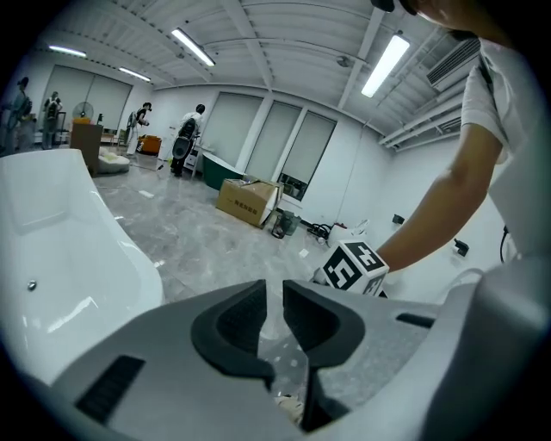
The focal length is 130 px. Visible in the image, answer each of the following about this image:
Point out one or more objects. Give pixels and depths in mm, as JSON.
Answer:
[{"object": "cardboard box", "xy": [248, 200], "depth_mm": 1764}]

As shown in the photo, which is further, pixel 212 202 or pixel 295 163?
pixel 295 163

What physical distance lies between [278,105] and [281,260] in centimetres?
362.5

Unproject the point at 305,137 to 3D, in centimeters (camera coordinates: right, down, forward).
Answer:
(75.5, -195.6, 278.9)

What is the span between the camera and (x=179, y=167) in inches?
104.54

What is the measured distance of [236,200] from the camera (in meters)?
1.811

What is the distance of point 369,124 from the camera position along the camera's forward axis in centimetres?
213.6

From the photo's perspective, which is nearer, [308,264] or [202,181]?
[308,264]

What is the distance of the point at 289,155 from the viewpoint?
9.742 feet

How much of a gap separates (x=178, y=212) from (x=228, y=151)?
101.80 inches

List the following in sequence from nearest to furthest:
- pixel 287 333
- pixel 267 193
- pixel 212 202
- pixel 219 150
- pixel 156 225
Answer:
pixel 287 333
pixel 156 225
pixel 267 193
pixel 212 202
pixel 219 150

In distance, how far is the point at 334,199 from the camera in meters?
2.905

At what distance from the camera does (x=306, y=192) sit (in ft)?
9.927

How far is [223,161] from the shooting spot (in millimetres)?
3111

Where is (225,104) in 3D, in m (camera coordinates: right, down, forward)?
(-1.386, -3.309, 2.926)

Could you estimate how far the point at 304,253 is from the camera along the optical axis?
5.652 ft

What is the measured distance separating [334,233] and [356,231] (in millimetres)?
443

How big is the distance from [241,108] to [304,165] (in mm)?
2394
